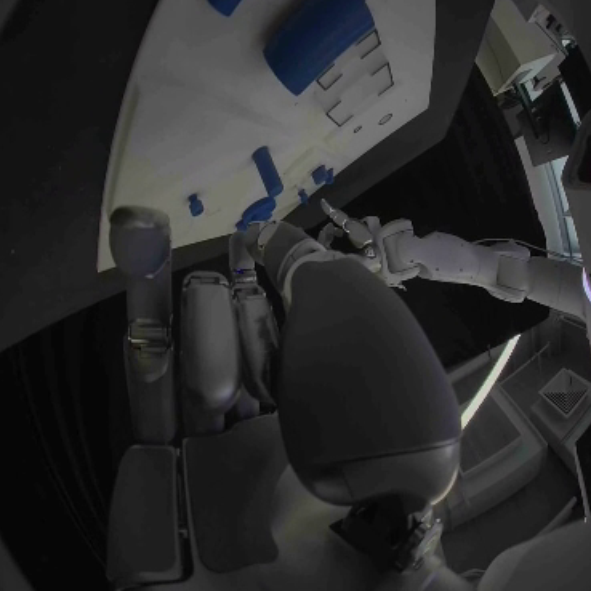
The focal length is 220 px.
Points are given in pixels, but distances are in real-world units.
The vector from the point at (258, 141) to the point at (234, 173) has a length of 3.8 cm.
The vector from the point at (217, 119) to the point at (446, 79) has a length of 33.6 cm.
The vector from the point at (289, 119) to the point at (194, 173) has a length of 9.6 cm.
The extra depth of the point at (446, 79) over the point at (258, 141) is 4.5 cm.
